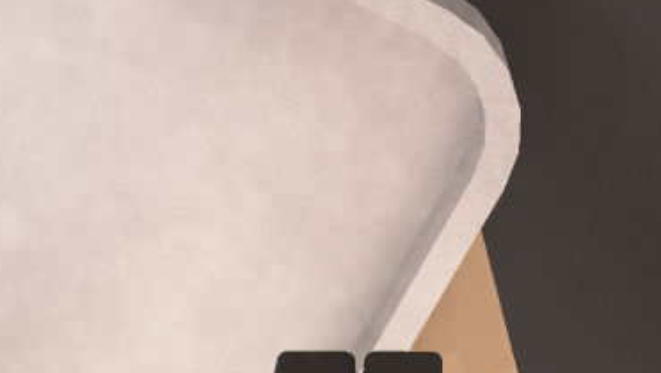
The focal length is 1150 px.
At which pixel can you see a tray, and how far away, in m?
[13,146], 0.265 m

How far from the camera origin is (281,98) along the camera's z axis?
256 mm

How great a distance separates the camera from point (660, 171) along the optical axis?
0.26 m

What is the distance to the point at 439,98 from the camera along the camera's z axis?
25.4cm

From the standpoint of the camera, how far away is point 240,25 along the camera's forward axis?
0.822 feet
